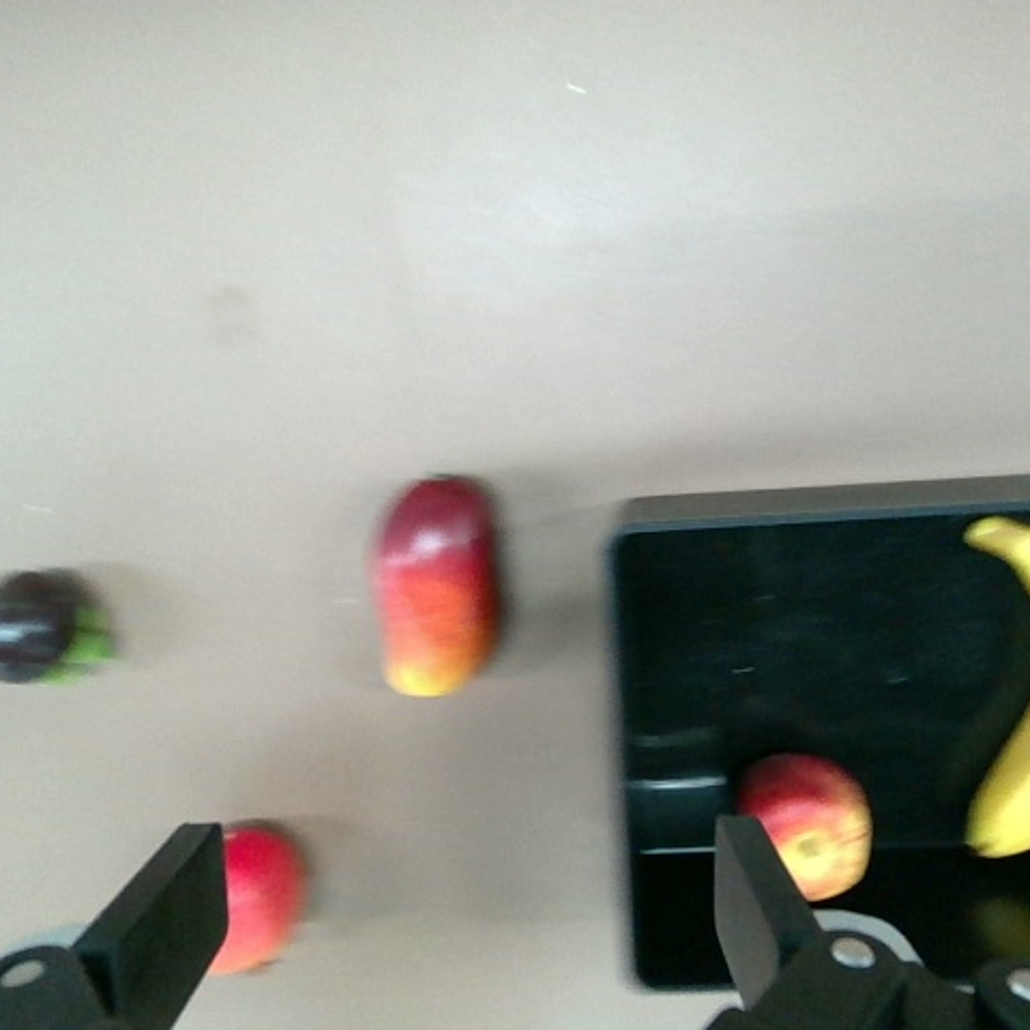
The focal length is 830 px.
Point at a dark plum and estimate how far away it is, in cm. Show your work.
Pixel: (35, 627)
Endpoints: (31, 571), (39, 682)
Size in the image = √((39 - 31)² + (682 - 571)²) = 111 px
Actual size ≈ 6.2 cm
Depth = focal length · actual size / size in the image = 830 · 6.2 / 111 = 46.4 cm
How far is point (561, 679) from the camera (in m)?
0.48
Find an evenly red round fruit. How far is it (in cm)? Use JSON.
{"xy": [260, 889], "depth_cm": 47.0}
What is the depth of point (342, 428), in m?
0.46
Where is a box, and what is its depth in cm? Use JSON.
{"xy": [844, 513], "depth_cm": 38.5}
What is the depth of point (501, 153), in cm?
41.8
